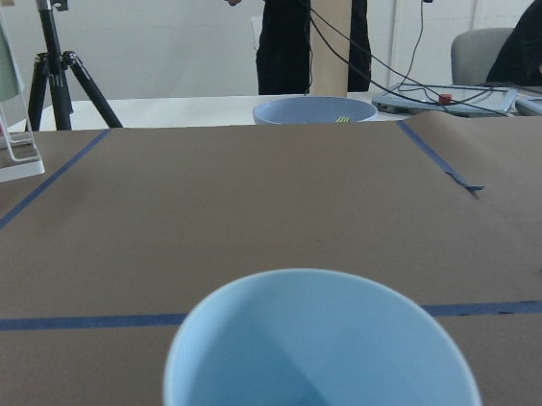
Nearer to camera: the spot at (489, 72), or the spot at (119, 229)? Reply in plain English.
That's the spot at (119, 229).
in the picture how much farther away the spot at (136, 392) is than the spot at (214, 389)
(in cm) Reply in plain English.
The spot at (136, 392) sits 3.9 cm further back.
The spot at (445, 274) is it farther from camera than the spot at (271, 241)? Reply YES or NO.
NO.
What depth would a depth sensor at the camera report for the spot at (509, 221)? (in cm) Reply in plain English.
35.1 cm or so.
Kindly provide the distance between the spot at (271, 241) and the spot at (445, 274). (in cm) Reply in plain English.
Estimated: 12.2 cm.
